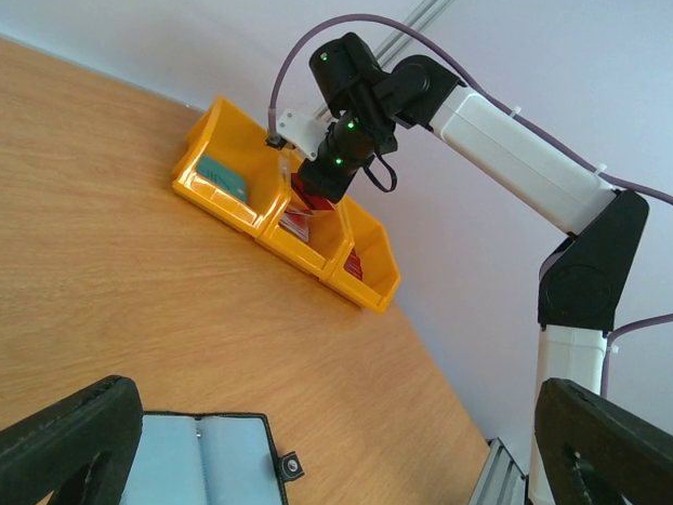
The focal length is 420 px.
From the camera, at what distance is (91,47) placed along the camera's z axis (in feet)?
1.771

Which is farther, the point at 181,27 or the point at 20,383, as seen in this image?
the point at 181,27

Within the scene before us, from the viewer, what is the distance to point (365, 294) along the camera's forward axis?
639mm

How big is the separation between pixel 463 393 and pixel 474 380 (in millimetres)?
33

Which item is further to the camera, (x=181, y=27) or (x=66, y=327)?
(x=181, y=27)

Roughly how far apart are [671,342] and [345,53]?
0.630 metres

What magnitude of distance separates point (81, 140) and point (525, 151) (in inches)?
17.88

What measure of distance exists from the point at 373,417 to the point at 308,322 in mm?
144

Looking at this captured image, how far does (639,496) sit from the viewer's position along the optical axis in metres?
0.063

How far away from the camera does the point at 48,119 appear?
425 millimetres

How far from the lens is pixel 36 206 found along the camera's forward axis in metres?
0.355

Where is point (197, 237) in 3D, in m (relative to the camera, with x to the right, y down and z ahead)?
(-0.161, -0.017, 0.488)

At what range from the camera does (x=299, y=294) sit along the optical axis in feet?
1.887

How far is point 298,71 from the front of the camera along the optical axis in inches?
30.81

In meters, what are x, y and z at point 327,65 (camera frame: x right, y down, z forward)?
(-0.010, -0.208, 0.469)

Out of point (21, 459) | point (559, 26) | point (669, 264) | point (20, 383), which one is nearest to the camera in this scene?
point (21, 459)

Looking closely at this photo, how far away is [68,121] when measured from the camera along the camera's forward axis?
44.6cm

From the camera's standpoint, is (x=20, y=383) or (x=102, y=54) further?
(x=102, y=54)

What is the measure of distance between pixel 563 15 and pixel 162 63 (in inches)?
25.73

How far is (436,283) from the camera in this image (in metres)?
0.808

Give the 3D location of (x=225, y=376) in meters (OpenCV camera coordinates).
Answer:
(-0.104, 0.116, 0.395)

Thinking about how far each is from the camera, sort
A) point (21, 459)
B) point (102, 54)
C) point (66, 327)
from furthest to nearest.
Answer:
point (102, 54), point (66, 327), point (21, 459)

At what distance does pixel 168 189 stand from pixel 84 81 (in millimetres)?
170
